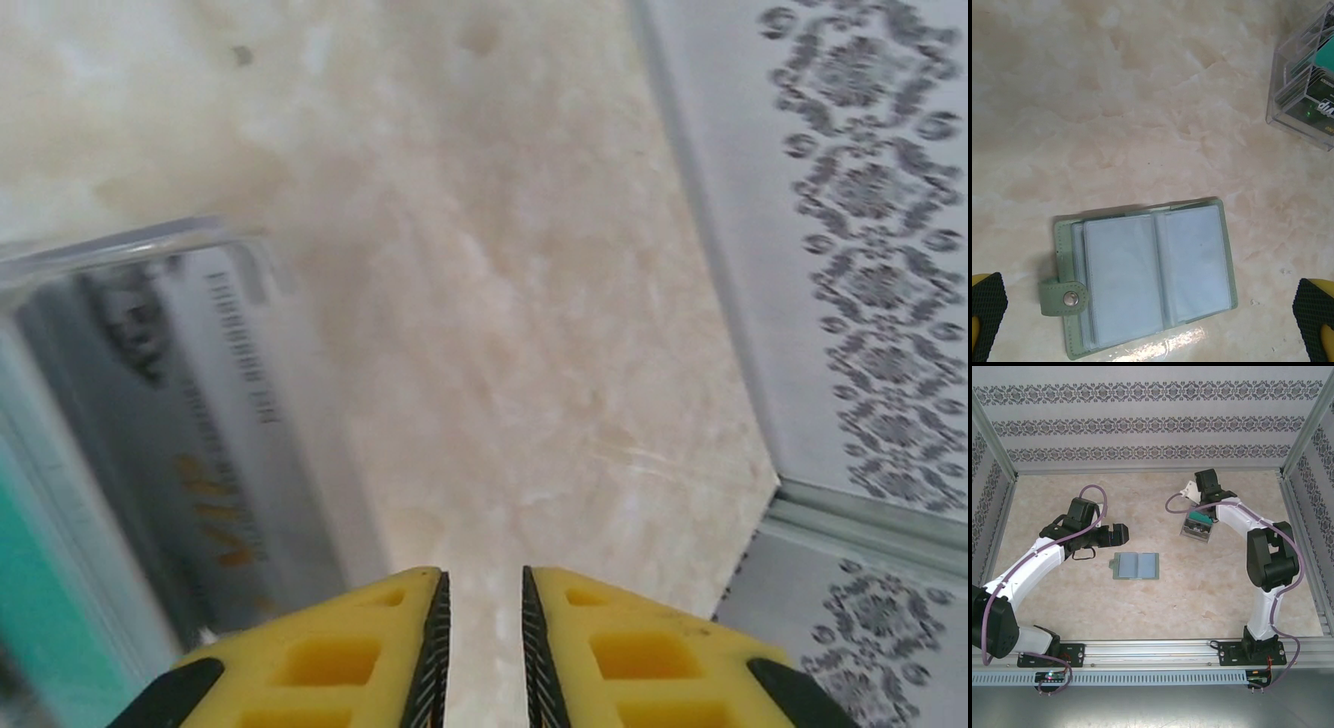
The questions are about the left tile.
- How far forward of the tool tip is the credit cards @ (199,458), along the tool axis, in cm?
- 1.9 centimetres.
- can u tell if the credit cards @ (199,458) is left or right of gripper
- Left.
